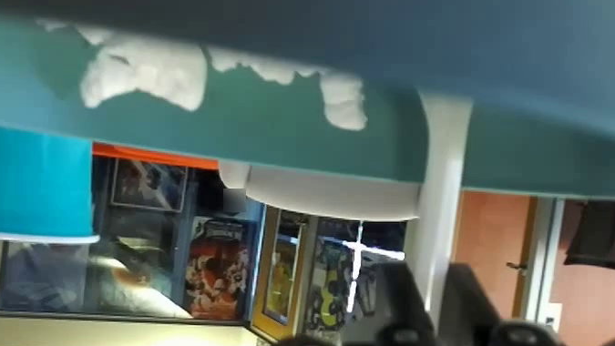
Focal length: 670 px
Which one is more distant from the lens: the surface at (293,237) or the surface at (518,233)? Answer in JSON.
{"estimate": "surface at (293,237)"}

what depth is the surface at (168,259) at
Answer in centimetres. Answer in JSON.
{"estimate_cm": 634}

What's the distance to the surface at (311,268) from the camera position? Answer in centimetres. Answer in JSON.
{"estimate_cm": 544}

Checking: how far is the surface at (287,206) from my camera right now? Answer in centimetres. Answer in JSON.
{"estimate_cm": 150}

